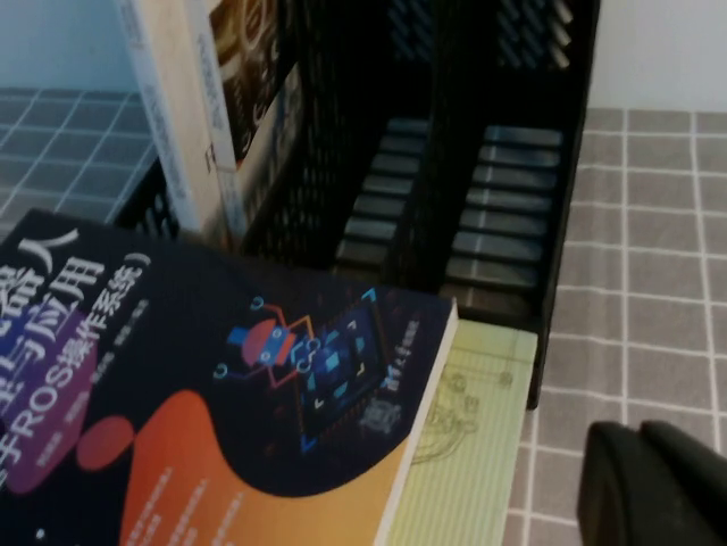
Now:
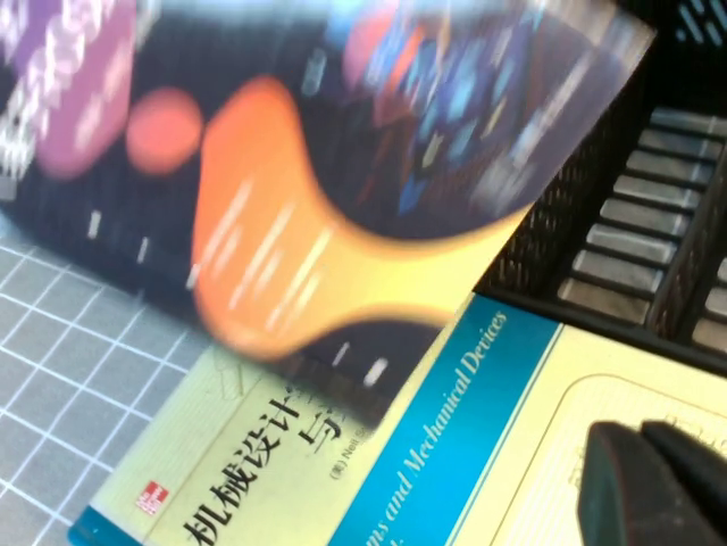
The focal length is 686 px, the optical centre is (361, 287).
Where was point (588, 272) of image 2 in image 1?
[349, 257]
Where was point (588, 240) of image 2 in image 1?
[347, 231]
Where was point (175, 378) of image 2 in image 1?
out of view
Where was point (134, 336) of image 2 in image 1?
out of view
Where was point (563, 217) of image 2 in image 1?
[318, 212]
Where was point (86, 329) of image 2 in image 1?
out of view
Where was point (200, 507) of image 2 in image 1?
out of view
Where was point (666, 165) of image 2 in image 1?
[403, 162]
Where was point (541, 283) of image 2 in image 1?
hidden
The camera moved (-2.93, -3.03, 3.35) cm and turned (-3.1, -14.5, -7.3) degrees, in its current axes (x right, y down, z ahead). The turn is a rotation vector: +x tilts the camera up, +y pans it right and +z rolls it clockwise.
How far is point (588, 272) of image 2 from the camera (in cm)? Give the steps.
Match in image 1: (349, 257)
Lens distortion: small
With the camera's turn undone = (349, 257) rotated by (3.1, 14.5, 7.3) degrees = (532, 228)
Disparity in x = 532 - 588 = -56 px
Pixels from centre = 532 - 361 = 171 px
Depth = (focal length * move right - pixels from centre * move ahead) / disparity = (686 * (-2.93) - 171 * 3.35) / (-56) = (-2009.98 - 572.85) / (-56) = -2582.83 / (-56) = 46.1 cm
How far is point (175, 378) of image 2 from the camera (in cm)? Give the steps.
Match in image 1: out of view, so can't triangulate
Estimated depth ≈ 48.4 cm
